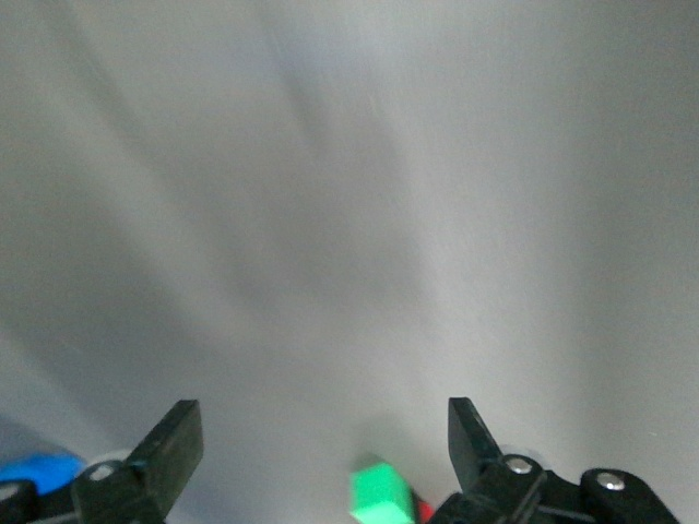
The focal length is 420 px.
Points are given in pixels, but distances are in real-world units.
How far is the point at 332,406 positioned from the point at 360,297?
0.338 ft

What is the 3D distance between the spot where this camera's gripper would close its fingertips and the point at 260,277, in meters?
0.121

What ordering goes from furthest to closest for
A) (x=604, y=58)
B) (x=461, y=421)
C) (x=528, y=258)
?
(x=528, y=258) → (x=604, y=58) → (x=461, y=421)

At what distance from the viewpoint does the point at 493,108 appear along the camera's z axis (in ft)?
0.694

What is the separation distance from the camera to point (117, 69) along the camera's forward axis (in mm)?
201

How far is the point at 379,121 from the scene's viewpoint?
214mm

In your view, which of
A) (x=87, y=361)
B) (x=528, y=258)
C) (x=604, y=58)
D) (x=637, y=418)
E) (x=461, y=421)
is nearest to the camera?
(x=461, y=421)

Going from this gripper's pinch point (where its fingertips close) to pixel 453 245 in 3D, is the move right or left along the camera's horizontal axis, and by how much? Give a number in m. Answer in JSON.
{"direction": "right", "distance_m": 0.070}

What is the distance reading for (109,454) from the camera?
13.61 inches

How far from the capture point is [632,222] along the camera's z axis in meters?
0.244

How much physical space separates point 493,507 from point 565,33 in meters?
0.204

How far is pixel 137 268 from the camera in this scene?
10.12 inches

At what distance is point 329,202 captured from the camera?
23.6cm

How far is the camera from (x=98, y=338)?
0.285m

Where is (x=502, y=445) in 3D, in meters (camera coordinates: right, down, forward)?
(0.124, 0.149, 0.349)

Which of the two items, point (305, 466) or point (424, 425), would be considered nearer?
point (424, 425)

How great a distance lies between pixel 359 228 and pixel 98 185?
0.146 metres

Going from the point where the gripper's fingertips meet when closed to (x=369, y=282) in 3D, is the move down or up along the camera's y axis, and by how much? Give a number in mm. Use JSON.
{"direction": "up", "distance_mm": 53}

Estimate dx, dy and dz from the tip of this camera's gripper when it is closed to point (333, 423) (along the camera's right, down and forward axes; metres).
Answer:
(-0.005, 0.060, 0.167)

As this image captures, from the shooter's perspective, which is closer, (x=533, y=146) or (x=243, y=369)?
(x=533, y=146)

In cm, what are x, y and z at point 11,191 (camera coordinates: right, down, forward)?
(-18.8, -4.1, 23.1)

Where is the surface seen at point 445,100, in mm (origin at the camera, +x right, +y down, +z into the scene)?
(46, -82, 209)

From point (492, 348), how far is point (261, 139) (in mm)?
203

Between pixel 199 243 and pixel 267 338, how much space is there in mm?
79

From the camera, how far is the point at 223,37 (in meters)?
0.194

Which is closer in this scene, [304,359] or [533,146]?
[533,146]

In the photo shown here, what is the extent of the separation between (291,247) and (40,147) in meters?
0.140
